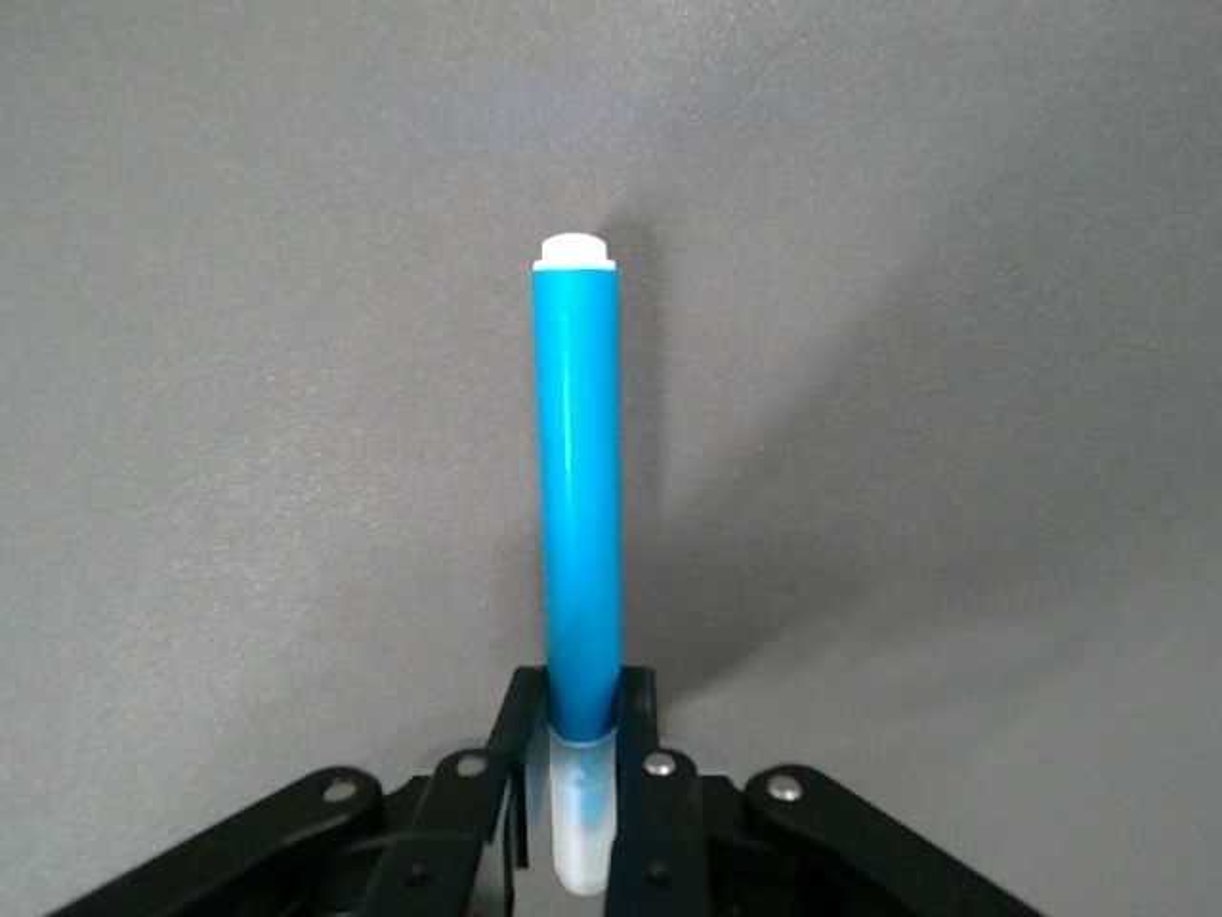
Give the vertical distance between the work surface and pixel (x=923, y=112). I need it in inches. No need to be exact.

0 inches.

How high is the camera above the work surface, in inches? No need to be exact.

6 inches.

